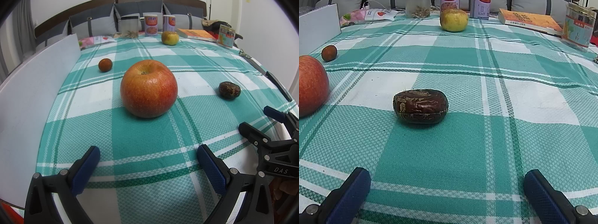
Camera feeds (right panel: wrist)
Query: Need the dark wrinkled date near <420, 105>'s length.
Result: It comes to about 0.043 metres.
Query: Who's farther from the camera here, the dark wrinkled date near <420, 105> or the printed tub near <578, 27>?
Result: The printed tub lies farther out.
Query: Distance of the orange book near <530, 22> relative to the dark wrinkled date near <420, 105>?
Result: I get 0.519 metres.
